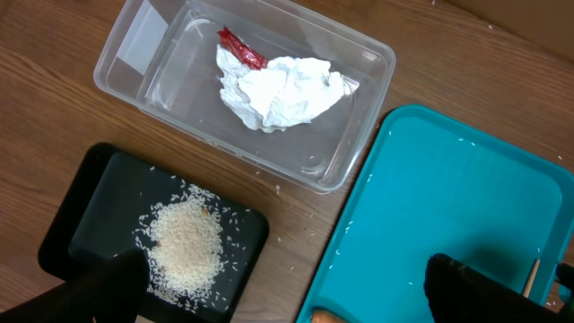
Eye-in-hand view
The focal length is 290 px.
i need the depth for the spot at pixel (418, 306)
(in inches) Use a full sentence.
Measured from the camera, the spot at pixel (418, 306) is 16.2 inches away.
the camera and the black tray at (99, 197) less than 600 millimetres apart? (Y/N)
Y
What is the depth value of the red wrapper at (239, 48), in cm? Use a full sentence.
Relative to the camera, the red wrapper at (239, 48) sits at a depth of 39.7 centimetres.
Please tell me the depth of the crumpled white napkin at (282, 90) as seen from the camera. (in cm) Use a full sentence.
The crumpled white napkin at (282, 90) is at a depth of 39.0 centimetres.
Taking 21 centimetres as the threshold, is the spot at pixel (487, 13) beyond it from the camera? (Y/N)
Y
